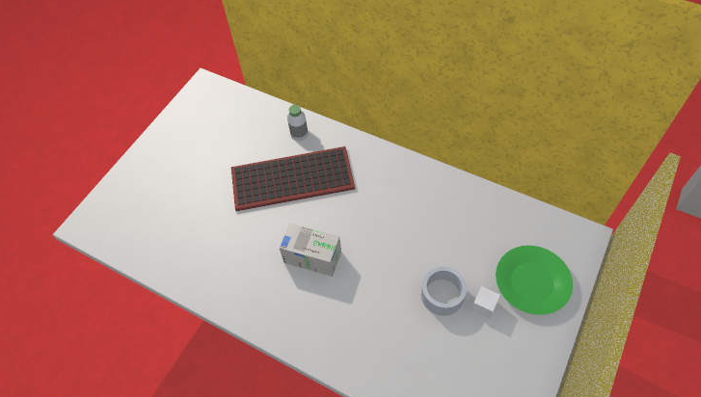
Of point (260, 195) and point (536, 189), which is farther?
point (536, 189)

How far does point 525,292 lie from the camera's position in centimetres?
131.2

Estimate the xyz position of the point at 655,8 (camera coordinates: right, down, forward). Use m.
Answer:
(0.566, -0.354, 1.097)

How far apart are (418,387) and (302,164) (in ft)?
2.015

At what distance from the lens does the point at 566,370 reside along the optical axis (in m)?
1.261

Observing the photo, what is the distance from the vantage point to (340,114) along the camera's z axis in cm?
187.5

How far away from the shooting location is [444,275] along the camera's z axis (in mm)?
1319

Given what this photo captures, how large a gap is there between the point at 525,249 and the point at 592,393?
46.0 cm

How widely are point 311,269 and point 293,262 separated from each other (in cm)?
4.5

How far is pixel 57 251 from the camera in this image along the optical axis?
7.298 feet

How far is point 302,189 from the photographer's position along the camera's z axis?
4.804 feet

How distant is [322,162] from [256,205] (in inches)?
7.90

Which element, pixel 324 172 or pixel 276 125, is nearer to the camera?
pixel 324 172

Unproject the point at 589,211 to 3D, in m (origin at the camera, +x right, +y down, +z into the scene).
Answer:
(0.668, 0.036, 1.659)

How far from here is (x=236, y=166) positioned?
1514mm

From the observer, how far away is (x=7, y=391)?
76.94 inches

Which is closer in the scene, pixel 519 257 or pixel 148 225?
pixel 519 257

